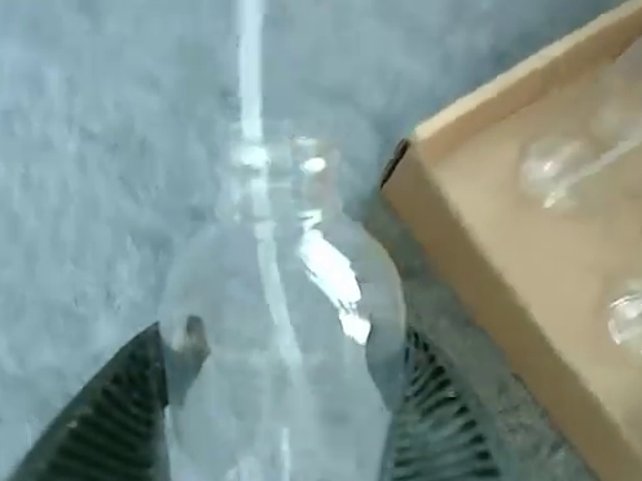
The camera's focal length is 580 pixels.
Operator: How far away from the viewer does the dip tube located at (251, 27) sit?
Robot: 0.258 m.
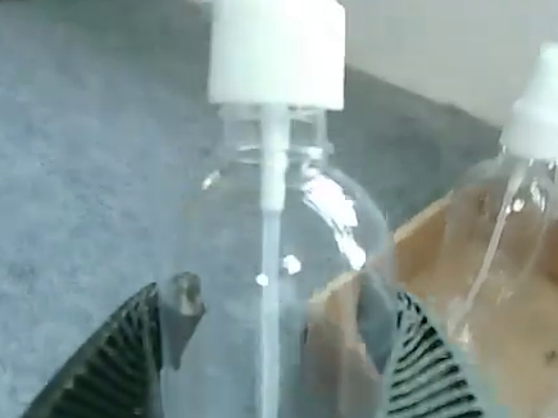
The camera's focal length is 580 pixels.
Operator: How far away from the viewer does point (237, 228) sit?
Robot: 0.097 m.
